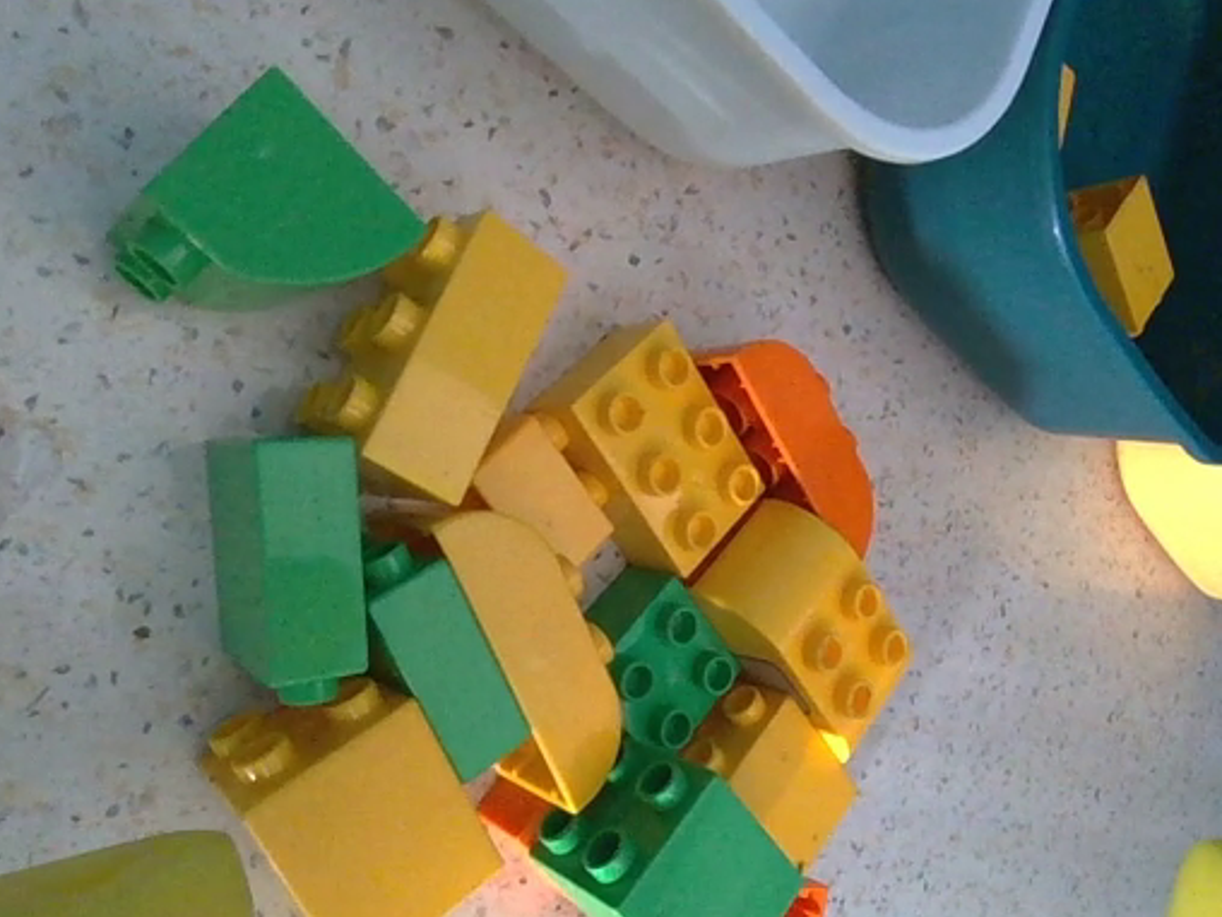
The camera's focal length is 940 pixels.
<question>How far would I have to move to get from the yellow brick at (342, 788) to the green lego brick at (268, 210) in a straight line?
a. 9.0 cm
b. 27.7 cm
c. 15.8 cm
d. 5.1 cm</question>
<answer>a. 9.0 cm</answer>
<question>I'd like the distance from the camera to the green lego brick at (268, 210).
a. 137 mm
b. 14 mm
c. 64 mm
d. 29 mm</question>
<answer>a. 137 mm</answer>
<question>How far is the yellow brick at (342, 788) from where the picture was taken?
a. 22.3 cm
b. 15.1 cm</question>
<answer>b. 15.1 cm</answer>
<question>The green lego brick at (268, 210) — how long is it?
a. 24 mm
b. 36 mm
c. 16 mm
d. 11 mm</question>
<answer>b. 36 mm</answer>
